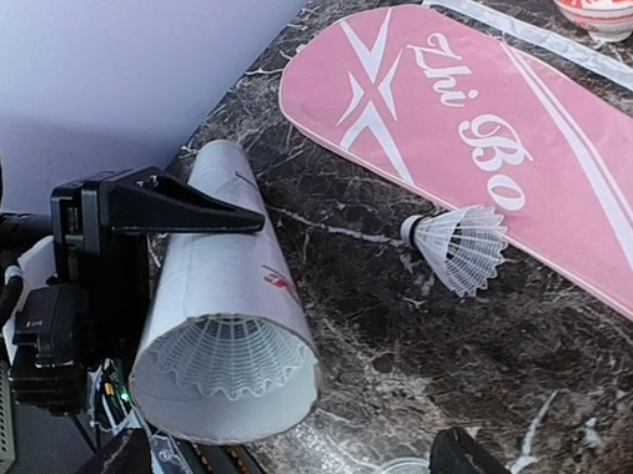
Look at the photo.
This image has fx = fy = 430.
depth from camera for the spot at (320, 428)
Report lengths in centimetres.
30.0 cm
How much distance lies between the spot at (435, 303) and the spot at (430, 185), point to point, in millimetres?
100 mm
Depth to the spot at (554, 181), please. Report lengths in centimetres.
28.3 cm
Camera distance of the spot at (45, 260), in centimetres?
18.1 cm
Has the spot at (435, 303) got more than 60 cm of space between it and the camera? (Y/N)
N
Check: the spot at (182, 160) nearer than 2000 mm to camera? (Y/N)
Y
